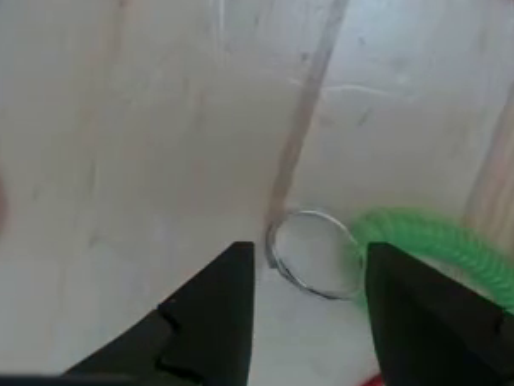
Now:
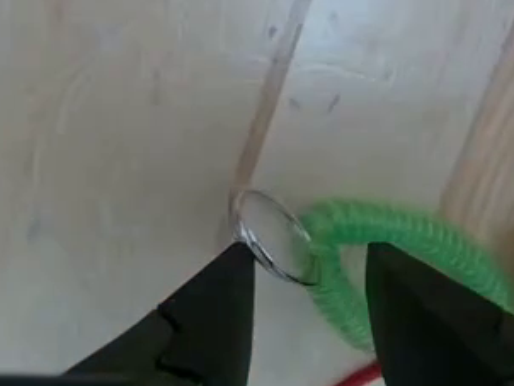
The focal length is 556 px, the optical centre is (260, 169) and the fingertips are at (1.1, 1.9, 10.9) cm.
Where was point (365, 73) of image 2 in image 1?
[391, 92]
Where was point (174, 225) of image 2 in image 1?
[217, 235]
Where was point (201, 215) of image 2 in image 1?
[242, 225]
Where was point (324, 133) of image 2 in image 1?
[356, 147]
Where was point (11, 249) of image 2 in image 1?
[74, 257]
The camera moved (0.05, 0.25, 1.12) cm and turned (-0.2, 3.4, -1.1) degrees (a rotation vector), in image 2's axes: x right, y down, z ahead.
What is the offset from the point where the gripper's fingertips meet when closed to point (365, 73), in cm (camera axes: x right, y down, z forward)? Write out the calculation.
In image 1: (391, 92)
Lens distortion: small
With the camera's turn undone = (391, 92) rotated by (0.2, -3.4, 1.1) degrees = (358, 93)
Parallax in y = 93 − 73 = 20 px
Pixels from centre = 93 − 169 = -76 px
Depth = (focal length × move down − pixels from centre × move ahead) ÷ parallax = (556 × 0.25 − (-76) × 1.12) ÷ 20 = (139 − (-85.12)) ÷ 20 = 224.12 ÷ 20 = 11.2 cm
Right of the camera = (x − centre x) × depth ÷ focal length = (365 − 260) × 11.2 ÷ 556 = 2.1 cm
Down from the camera = (y − centre y) × depth ÷ focal length = (73 − 169) × 11.2 ÷ 556 = -1.9 cm
From the fingertips = (right, down, depth) − fingertips = (2.1, -1.9, 11.2) − (1.1, 1.9, 10.9) = (1.0, -3.8, 0.3) cm
Between the fingers? no
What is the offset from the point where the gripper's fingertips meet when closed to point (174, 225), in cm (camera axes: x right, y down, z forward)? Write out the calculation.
In image 1: (217, 235)
Lens distortion: small
With the camera's turn undone = (217, 235) rotated by (0.2, -3.4, 1.1) degrees = (182, 232)
Parallax in x = 182 − 174 = 8 px, too small to triangulate
Estimated depth ≈ 11.5 cm
Right of the camera = (x − centre x) × depth ÷ focal length = (174 − 260) × 11.5 ÷ 556 = -1.8 cm
Down from the camera = (y − centre y) × depth ÷ focal length = (225 − 169) × 11.5 ÷ 556 = 1.2 cm
From the fingertips = (right, down, depth) − fingertips = (-1.8, 1.2, 11.5) − (1.1, 1.9, 10.9) = (-2.9, -0.7, 0.6) cm
Between the fingers? maybe
